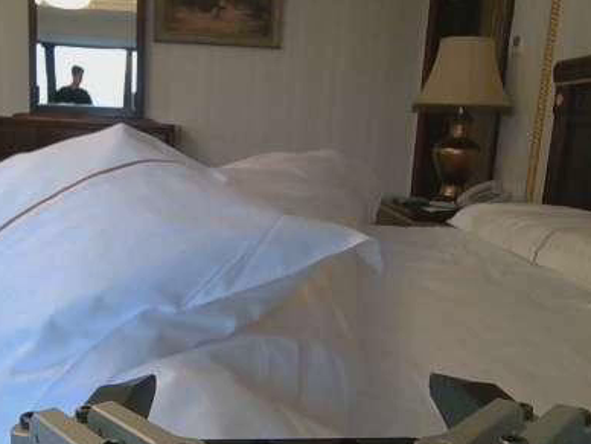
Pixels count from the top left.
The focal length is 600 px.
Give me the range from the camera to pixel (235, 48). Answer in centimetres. 380.8 centimetres
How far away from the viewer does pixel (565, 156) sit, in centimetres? 225.3 centimetres
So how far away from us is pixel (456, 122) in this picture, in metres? 2.796 metres
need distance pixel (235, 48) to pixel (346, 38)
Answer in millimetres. 707 millimetres
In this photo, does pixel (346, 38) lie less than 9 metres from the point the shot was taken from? yes
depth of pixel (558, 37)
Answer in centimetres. 242.0 centimetres
